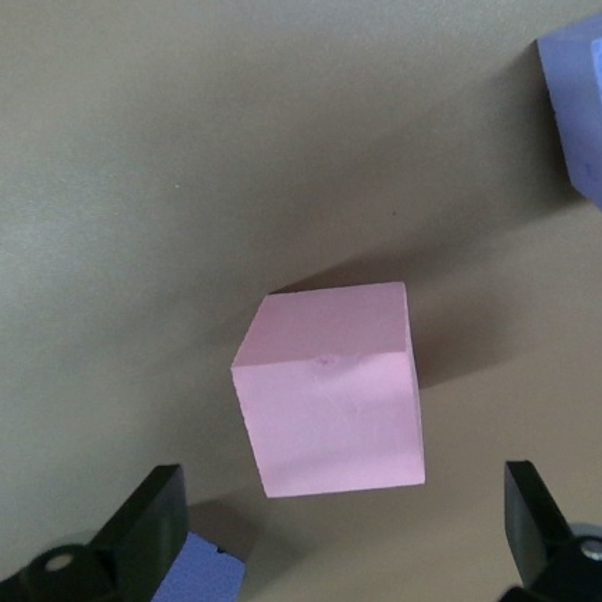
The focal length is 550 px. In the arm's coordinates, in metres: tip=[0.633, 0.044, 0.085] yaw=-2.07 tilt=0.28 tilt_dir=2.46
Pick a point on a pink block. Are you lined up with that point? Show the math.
Pink block: at (324, 373)
Spot straight below the gripper: (354, 412)
Gap right in the image ≈ -0.010 m
Gap up in the image ≈ 0.016 m
Image right, in the arm's axes = (cos(yaw), sin(yaw)) = (cos(-2.07), sin(-2.07)) = (-0.479, -0.878)
Image up, in the arm's axes = (-sin(yaw), cos(yaw)) = (0.878, -0.479)
Move = gap right × image right + gap up × image up = -0.010 × (-0.479, -0.878) + 0.016 × (0.878, -0.479) = (0.019, 0.001) m
New position = tip + move = (0.633, 0.044) + (0.019, 0.001) = (0.652, 0.045) m
Length of the move = √(0.019² + 0.001²) = 0.019 m
Lined up (within 0.02 m)? 0.019 < 0.02, so yes
